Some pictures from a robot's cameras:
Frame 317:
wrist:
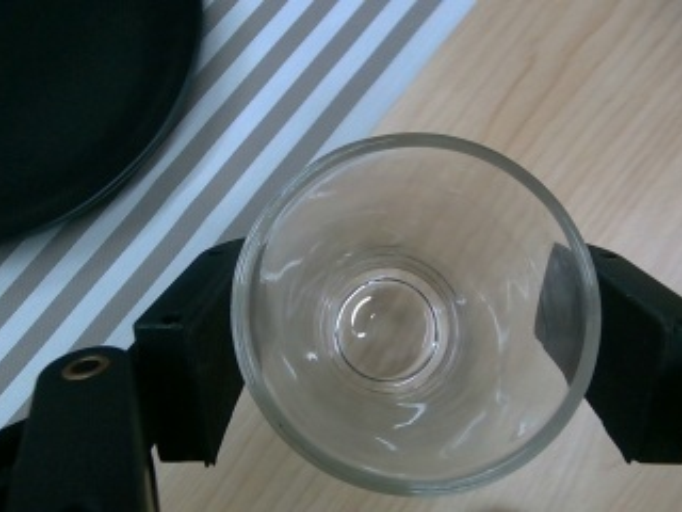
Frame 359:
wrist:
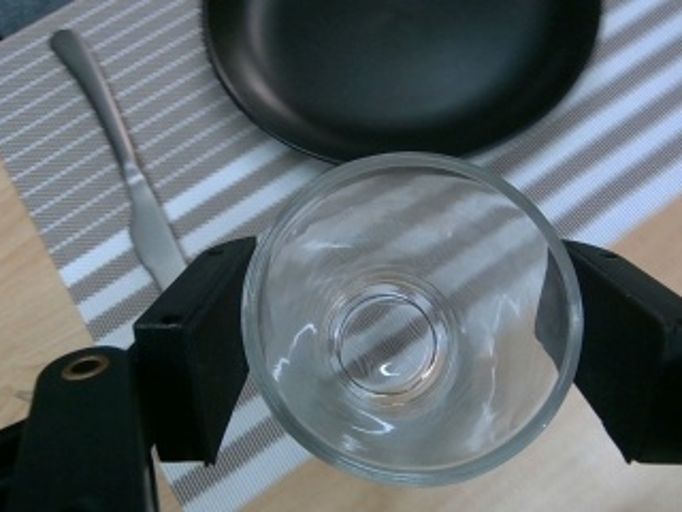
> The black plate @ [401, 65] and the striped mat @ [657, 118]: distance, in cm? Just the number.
13.9
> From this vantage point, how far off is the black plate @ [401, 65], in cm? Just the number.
24.9
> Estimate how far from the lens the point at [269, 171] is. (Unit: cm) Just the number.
25.0
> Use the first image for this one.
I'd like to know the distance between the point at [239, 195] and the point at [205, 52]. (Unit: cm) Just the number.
8.3
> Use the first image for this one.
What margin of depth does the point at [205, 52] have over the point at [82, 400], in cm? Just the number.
18.3
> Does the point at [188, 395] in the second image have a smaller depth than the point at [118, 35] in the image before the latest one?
Yep
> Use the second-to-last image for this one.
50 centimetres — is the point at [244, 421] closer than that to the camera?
Yep
